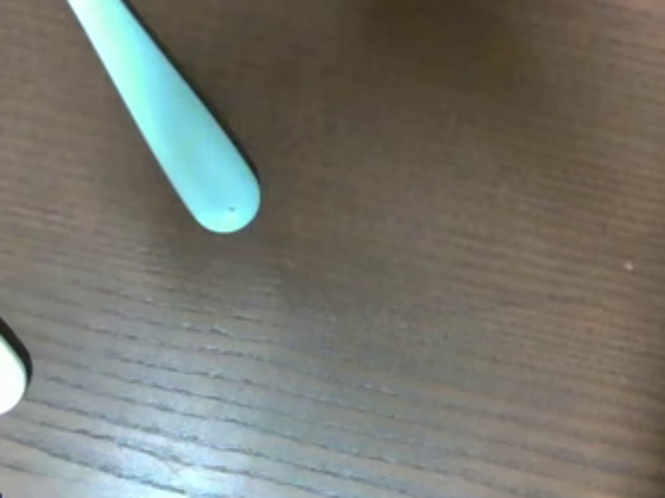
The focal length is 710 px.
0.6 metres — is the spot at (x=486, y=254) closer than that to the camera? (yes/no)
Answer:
Yes
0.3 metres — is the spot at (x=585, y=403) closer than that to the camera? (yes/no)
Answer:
Yes
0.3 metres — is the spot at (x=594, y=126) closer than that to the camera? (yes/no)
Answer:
Yes
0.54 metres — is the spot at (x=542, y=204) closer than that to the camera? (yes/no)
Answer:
Yes
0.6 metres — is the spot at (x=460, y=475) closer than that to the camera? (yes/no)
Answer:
Yes
